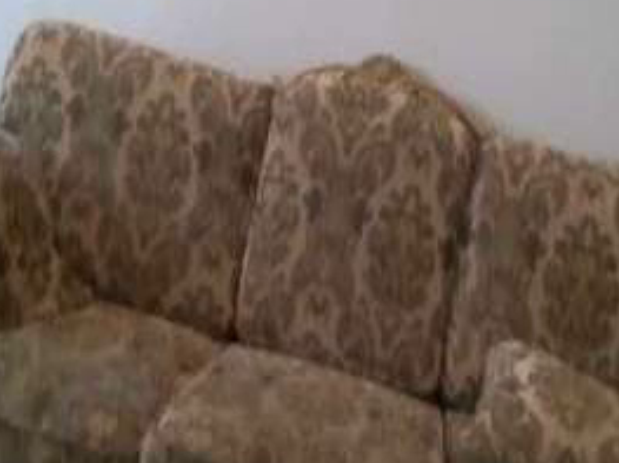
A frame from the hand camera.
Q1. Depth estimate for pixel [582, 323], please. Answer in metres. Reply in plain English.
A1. Somewhere near 1.83 m.

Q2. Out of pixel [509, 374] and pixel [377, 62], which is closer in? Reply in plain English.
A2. It's pixel [509, 374].

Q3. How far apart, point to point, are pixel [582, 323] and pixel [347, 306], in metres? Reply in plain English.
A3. The distance is about 0.57 m.

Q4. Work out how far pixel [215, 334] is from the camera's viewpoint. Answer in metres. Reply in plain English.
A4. Roughly 1.96 m.

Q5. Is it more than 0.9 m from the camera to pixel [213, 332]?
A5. yes

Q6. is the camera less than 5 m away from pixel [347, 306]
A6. yes

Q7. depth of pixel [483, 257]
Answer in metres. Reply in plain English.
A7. That's 1.90 m.

